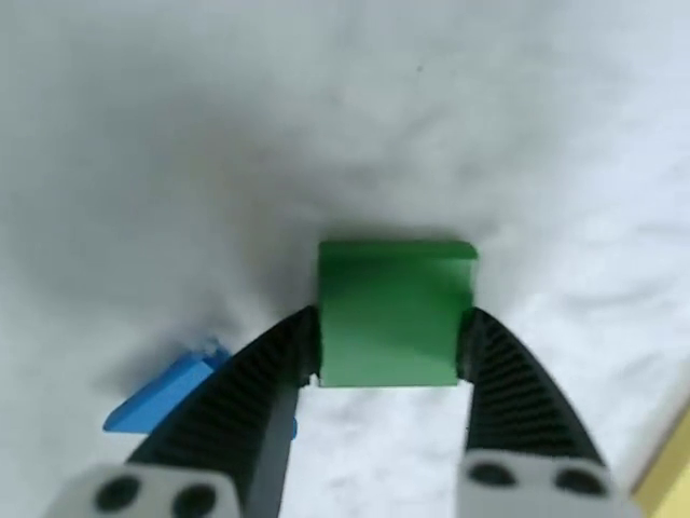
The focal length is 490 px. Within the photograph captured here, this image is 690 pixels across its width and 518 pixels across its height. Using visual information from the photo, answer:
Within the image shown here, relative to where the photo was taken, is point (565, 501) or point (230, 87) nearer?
point (565, 501)

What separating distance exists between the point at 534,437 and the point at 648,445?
0.326ft

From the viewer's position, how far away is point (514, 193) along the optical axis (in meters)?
0.12

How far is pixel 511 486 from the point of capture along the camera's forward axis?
0.07m

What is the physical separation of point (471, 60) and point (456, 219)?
0.04 meters

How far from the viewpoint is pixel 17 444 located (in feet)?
0.48

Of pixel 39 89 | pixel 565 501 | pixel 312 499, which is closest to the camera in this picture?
pixel 565 501

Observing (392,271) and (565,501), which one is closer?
(565,501)

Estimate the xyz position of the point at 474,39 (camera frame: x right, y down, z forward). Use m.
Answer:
(0.030, -0.047, 0.109)

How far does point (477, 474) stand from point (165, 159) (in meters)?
0.09

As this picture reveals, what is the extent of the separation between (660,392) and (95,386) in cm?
16.7

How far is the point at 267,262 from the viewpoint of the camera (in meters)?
0.13

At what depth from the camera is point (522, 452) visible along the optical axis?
0.278 feet

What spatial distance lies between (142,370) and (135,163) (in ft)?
0.19

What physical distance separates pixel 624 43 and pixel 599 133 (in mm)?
20

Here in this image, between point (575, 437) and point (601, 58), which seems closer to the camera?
point (575, 437)

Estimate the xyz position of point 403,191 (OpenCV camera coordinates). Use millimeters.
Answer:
(16, -15, 121)

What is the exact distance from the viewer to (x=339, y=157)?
117 millimetres

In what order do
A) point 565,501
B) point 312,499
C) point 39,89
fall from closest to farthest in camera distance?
point 565,501 → point 39,89 → point 312,499

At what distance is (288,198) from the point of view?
0.12 metres

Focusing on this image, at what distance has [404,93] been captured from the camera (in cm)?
11.3

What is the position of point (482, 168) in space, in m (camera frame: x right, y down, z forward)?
(0.035, -0.020, 0.120)

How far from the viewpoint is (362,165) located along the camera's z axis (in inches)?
4.66
